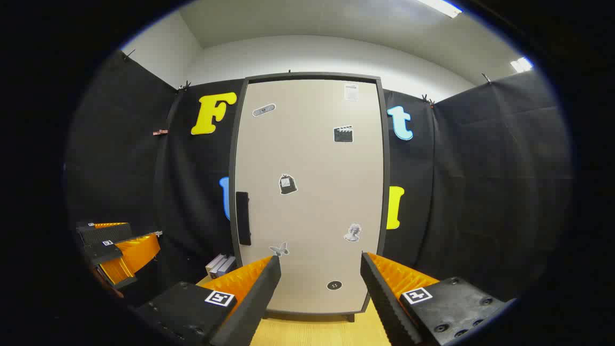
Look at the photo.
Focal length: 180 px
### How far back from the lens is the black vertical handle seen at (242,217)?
33.9 cm

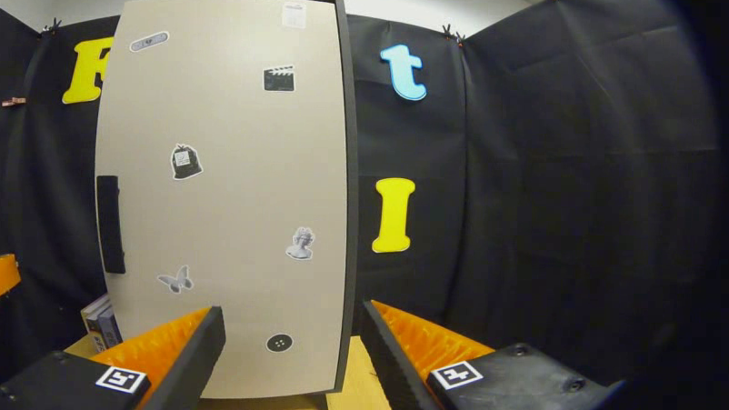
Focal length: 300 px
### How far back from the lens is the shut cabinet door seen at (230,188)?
27.8 cm

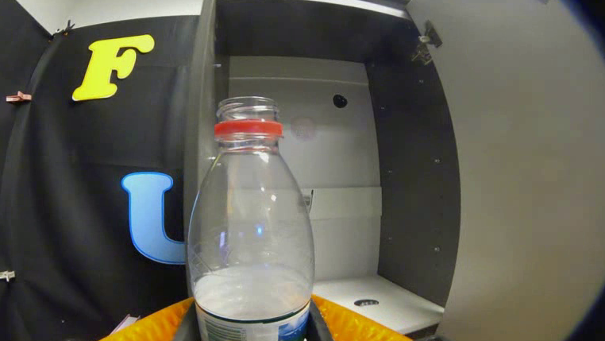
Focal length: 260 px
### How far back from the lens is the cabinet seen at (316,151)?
58.6 cm

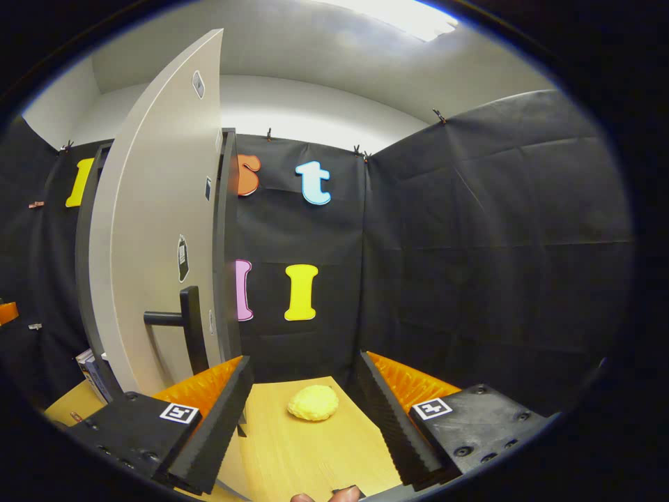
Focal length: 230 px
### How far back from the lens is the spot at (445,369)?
57.3 cm

